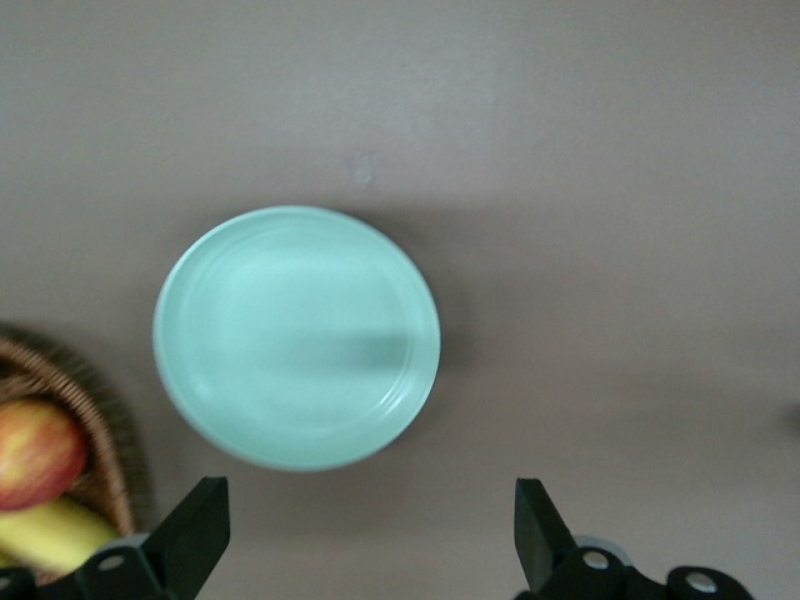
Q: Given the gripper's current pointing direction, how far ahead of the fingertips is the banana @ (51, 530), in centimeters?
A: Estimated 18 cm.
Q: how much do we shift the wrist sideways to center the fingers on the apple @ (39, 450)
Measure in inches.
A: It comes to 9 in to the left.
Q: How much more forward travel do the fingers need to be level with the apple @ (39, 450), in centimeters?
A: 15 cm in the pointing direction.
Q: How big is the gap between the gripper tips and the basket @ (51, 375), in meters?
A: Estimated at 0.28 m.
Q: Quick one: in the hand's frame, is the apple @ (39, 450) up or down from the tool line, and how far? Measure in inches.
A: The gripper's vertical error to the apple @ (39, 450), expressed in its own frame, is 2 in down.
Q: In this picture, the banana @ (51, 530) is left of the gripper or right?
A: Left, I think.
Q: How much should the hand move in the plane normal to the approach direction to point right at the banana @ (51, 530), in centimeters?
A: Move the gripper 25 cm to the left and 12 cm down.
